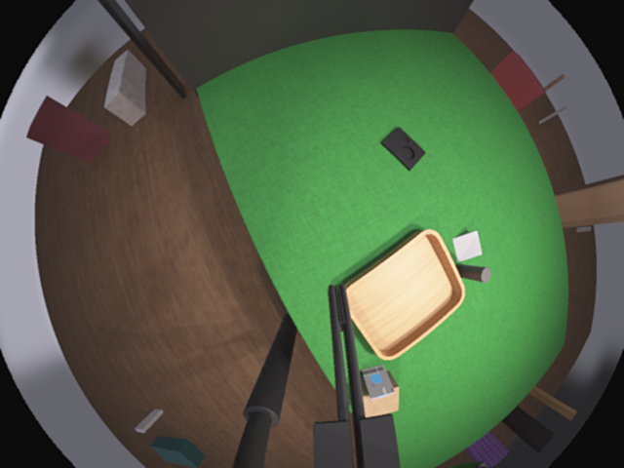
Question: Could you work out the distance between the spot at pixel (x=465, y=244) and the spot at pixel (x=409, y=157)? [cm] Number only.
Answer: 23

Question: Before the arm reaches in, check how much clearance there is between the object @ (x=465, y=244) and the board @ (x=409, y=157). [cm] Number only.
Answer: 18

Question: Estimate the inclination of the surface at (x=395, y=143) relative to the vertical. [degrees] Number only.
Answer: 89

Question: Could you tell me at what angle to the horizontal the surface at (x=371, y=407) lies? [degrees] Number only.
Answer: 0

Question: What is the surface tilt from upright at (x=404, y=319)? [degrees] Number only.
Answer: 90

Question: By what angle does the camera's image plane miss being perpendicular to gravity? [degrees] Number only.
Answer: 3

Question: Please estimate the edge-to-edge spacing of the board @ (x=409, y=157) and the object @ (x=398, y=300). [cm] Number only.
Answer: 13

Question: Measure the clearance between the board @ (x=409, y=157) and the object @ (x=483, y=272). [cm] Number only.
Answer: 23

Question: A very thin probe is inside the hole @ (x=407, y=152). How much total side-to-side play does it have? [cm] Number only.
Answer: 3

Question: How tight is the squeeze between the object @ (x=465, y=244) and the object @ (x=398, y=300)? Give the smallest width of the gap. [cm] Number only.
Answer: 3

